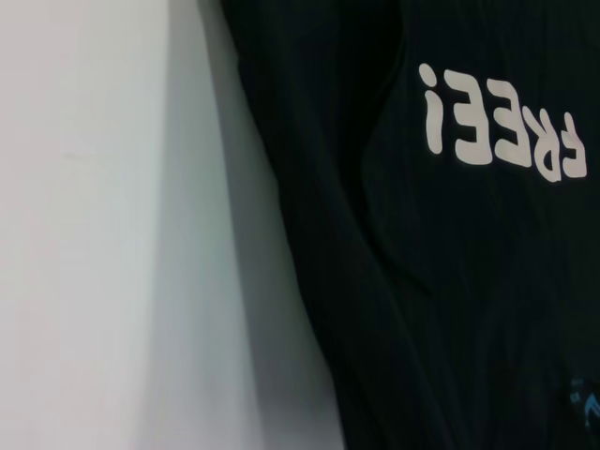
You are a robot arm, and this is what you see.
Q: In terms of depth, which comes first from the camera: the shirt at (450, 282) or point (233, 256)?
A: Point (233, 256).
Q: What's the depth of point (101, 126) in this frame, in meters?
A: 0.186 m.
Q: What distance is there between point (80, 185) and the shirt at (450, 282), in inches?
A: 6.8 in.
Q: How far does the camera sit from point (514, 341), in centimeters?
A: 29.2 cm.
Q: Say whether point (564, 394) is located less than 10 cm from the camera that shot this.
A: No.
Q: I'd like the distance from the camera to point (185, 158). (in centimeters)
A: 20.2 cm.
